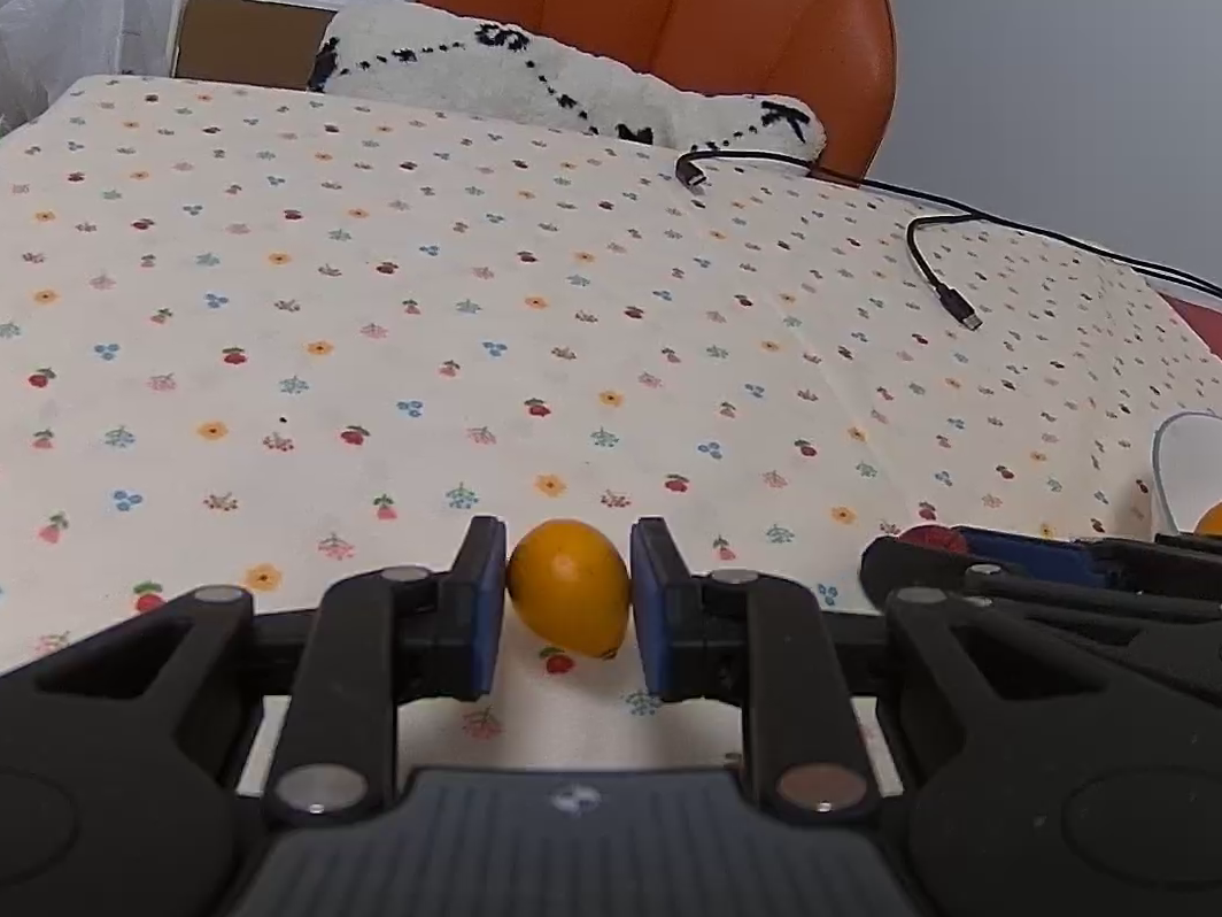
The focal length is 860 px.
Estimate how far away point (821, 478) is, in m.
0.261
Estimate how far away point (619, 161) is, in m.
0.435
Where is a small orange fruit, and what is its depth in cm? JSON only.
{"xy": [571, 586], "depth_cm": 14.8}
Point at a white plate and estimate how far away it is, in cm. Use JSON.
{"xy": [1209, 457], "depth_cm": 28.9}
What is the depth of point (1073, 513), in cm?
28.0
